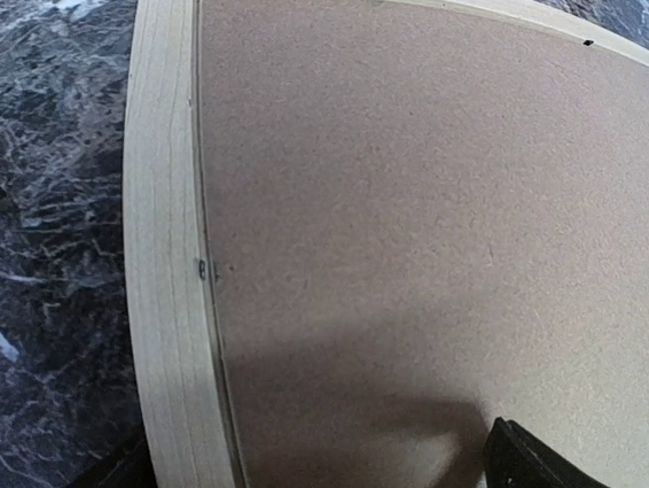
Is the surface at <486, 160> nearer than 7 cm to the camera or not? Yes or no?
no
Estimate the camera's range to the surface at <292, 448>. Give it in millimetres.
93 mm
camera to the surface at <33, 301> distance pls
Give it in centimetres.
9.4 cm
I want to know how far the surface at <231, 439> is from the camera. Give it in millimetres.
88 mm
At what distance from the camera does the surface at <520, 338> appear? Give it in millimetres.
112 mm
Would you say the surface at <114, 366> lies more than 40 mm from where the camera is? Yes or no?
yes
